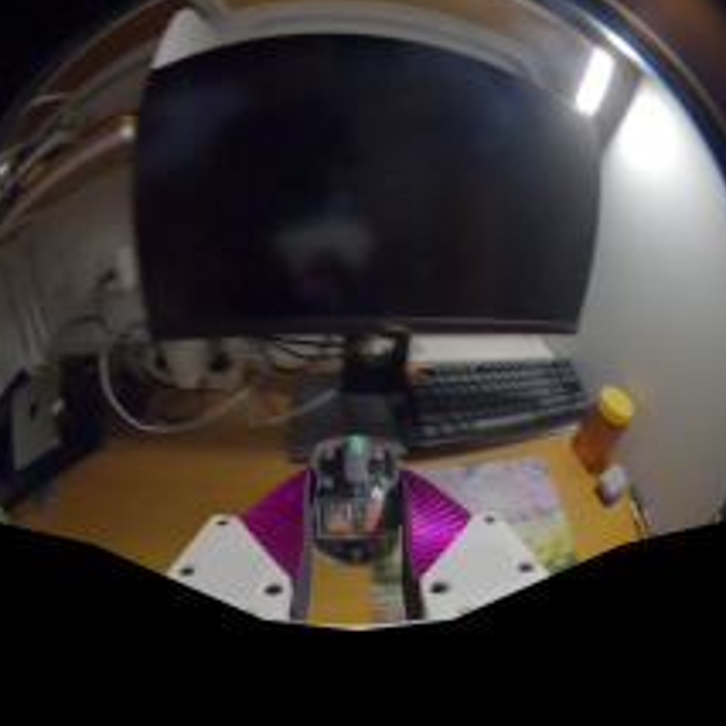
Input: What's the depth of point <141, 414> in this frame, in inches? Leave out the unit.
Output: 15.9
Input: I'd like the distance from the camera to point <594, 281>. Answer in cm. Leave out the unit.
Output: 40.4
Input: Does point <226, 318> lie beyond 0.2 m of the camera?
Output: yep
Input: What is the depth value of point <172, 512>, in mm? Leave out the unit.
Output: 280
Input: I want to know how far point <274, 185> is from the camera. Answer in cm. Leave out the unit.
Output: 21.9
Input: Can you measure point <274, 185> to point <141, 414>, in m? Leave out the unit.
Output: 0.434
